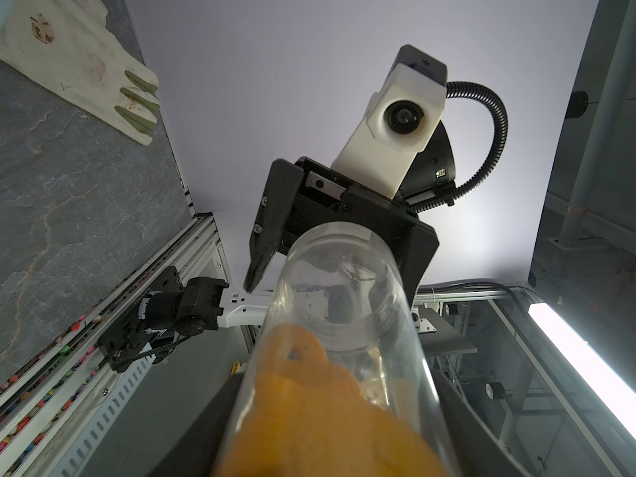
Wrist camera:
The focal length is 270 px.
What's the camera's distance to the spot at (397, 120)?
0.146 m
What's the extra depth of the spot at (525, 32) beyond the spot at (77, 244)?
0.152 m
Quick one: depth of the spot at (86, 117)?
0.405 m
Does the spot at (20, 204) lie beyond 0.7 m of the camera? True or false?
false
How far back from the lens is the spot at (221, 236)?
0.784 m
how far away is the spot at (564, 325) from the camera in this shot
0.618 m
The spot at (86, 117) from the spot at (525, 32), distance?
0.819 m
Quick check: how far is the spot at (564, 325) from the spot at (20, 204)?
1.006 m
